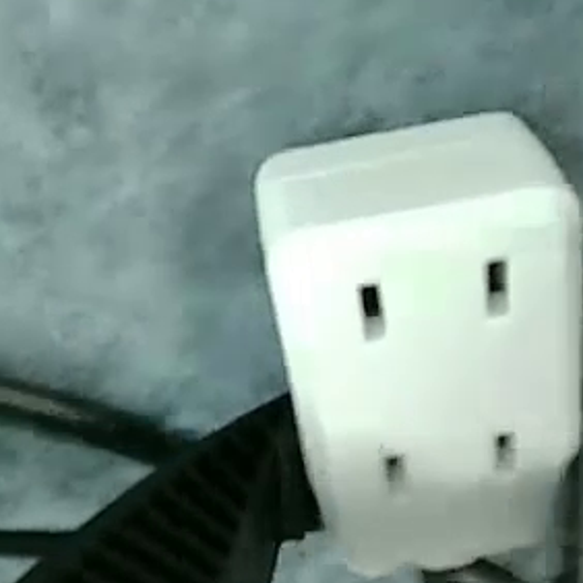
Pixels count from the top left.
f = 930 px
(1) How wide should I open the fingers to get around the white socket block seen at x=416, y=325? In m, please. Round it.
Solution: That'd be about 0.03 metres.
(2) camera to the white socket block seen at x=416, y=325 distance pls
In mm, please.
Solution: The white socket block seen at x=416, y=325 sits about 90 millimetres away.
